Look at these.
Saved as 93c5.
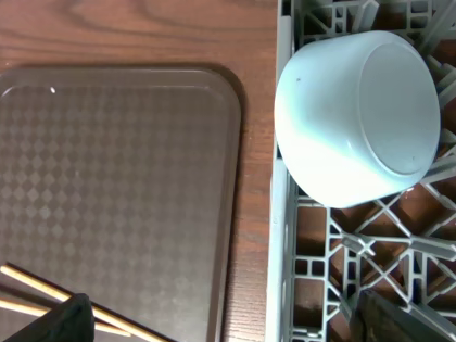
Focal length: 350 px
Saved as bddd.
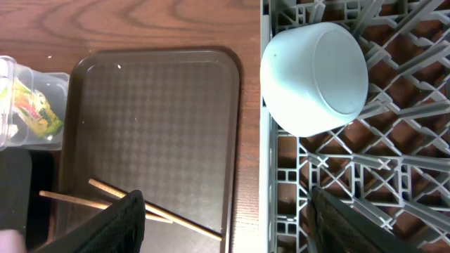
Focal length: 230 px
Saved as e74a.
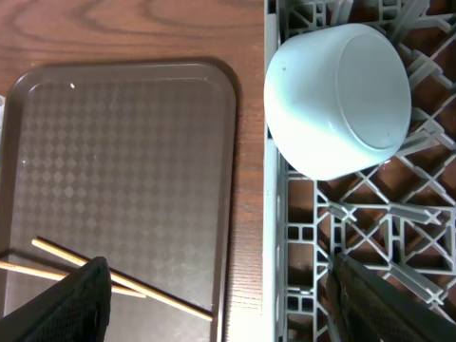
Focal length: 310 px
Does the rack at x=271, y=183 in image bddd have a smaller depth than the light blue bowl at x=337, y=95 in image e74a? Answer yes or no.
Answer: No.
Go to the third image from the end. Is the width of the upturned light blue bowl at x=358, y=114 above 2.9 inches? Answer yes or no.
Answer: Yes.
